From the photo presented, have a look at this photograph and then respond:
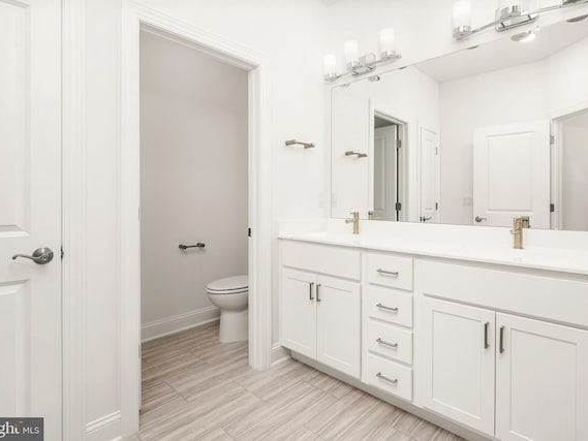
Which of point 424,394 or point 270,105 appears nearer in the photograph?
point 424,394

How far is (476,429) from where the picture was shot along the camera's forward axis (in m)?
1.37

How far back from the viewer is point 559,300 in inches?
46.0

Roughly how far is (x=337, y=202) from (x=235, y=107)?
1.56 meters

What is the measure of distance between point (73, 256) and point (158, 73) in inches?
74.9

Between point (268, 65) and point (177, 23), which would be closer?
point (177, 23)

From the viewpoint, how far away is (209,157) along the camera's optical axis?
309 centimetres

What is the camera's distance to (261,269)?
219 cm

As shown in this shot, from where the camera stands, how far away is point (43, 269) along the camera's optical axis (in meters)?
1.36

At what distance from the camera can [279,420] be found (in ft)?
5.46

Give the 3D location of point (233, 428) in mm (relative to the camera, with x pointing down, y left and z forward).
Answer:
(1035, 302, 1611)

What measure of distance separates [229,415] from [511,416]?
51.7 inches

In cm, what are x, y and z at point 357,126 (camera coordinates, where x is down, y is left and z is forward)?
(-73, -49, 248)

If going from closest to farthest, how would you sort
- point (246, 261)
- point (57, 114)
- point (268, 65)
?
point (57, 114), point (268, 65), point (246, 261)

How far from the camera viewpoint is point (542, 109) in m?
1.66

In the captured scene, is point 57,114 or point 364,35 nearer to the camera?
point 57,114

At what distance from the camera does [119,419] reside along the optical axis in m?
1.54

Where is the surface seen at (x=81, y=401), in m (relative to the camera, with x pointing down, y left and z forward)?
(0.79, 0.93, 1.43)

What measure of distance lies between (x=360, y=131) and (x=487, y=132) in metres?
0.89

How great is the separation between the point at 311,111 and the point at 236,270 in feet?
5.85

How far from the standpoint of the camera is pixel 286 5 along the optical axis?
2325mm

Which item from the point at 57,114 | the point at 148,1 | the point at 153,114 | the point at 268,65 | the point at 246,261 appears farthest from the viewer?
the point at 246,261

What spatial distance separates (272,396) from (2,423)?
119 cm
